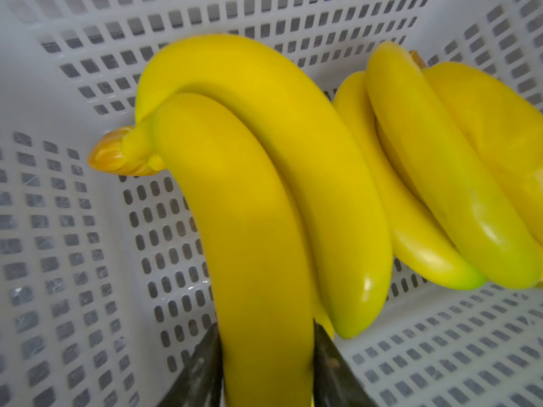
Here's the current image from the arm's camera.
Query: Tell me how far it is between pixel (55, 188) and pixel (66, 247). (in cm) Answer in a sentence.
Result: Pixel (55, 188) and pixel (66, 247) sit about 3.0 centimetres from each other.
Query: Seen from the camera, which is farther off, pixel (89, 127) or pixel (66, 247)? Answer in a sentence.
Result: Between pixel (89, 127) and pixel (66, 247), the object deeper in the scene is pixel (89, 127).
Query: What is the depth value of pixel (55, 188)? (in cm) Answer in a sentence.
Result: In camera coordinates, pixel (55, 188) has a depth of 11.9 centimetres.
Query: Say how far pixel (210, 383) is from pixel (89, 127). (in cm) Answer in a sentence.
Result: A string stretched from pixel (210, 383) to pixel (89, 127) would measure 16.1 centimetres.
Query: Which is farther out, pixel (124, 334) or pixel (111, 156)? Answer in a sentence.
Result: For pixel (124, 334) versus pixel (111, 156), the deeper object is pixel (124, 334).
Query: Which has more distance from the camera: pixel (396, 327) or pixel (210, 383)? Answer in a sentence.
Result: Between pixel (210, 383) and pixel (396, 327), the greater distance from the camera belongs to pixel (396, 327).
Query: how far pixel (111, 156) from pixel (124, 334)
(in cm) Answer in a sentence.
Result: The distance of pixel (111, 156) from pixel (124, 334) is about 10.3 centimetres.
